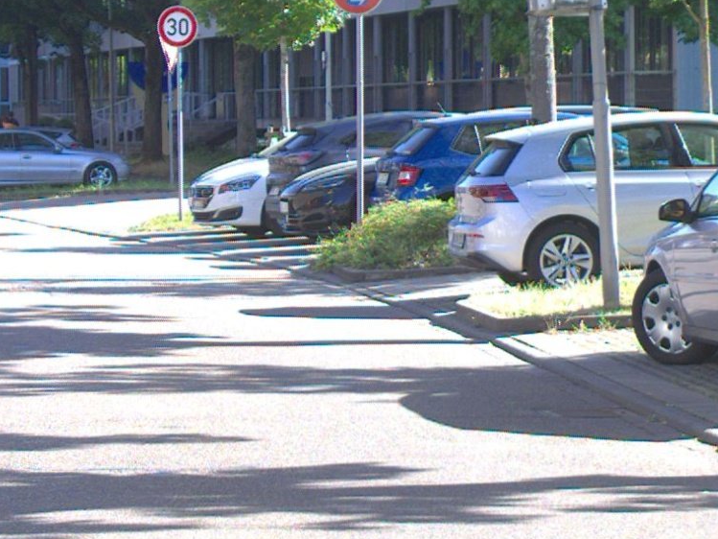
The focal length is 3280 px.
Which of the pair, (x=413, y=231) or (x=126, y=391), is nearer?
(x=126, y=391)

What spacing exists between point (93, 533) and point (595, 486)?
2816 mm

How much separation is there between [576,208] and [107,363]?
6606 mm

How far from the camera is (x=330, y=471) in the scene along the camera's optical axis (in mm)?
14971

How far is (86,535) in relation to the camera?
12.5 meters

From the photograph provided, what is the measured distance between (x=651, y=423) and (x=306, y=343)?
5.56 meters

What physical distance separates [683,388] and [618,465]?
154 inches

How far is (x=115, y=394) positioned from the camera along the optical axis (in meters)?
18.9

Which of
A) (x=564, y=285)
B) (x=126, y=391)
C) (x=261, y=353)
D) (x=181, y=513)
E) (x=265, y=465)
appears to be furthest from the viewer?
(x=564, y=285)

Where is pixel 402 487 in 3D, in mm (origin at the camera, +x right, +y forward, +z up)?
(187, 14300, -939)

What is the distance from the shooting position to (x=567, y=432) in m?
17.1

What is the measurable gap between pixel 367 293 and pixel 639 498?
1551 cm

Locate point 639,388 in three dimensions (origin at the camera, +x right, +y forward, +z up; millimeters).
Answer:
(1661, 19465, -699)

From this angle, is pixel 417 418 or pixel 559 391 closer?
pixel 417 418

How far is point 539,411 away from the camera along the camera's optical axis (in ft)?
60.0

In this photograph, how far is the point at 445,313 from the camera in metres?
26.6

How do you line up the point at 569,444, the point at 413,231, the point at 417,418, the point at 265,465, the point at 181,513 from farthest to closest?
1. the point at 413,231
2. the point at 417,418
3. the point at 569,444
4. the point at 265,465
5. the point at 181,513

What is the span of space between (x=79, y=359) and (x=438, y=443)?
554cm

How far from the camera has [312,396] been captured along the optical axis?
19.0 m

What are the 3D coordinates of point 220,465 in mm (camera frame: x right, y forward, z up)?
(-636, 15113, -894)

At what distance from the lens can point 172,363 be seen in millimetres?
21274

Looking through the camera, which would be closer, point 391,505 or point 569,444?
point 391,505

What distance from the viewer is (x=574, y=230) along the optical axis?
2695 centimetres
